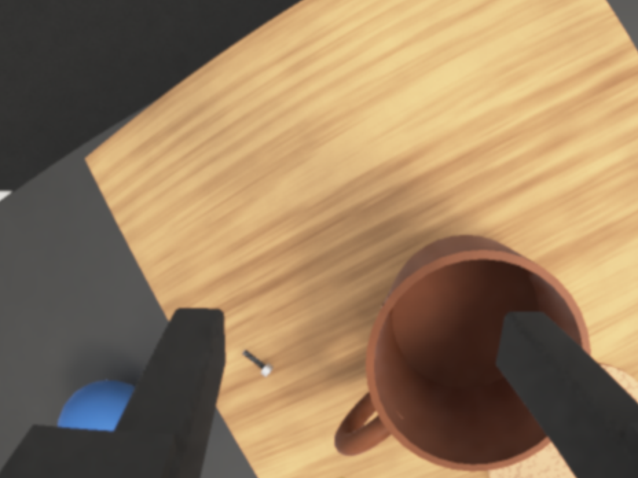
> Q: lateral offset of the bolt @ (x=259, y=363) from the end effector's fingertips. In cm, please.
Left by 3.4 cm.
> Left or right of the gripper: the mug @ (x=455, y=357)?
Right.
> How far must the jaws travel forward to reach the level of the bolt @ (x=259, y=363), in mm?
142 mm.
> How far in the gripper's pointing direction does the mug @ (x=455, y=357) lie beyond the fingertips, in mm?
116 mm.
